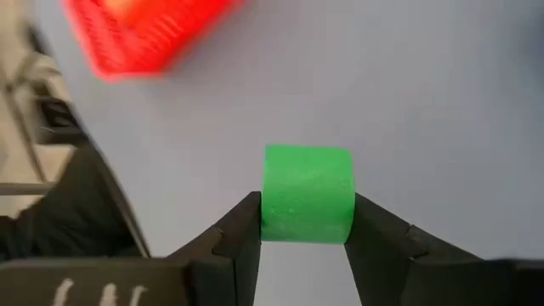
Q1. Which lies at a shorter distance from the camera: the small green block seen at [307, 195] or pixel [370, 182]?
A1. Measured from the camera, the closer of the small green block seen at [307, 195] and pixel [370, 182] is the small green block seen at [307, 195].

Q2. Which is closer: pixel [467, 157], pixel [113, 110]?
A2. Of pixel [467, 157] and pixel [113, 110], the camera is closer to pixel [467, 157].

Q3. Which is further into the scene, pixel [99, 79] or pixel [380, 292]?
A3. Between pixel [99, 79] and pixel [380, 292], the more distant from the lens is pixel [99, 79].

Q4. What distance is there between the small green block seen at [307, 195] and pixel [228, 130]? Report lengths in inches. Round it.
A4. The distance from the small green block seen at [307, 195] to pixel [228, 130] is 6 inches.

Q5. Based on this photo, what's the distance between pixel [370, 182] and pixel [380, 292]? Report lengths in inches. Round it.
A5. The Euclidean distance from pixel [370, 182] to pixel [380, 292] measures 5 inches.

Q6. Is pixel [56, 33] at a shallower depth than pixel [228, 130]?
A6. no

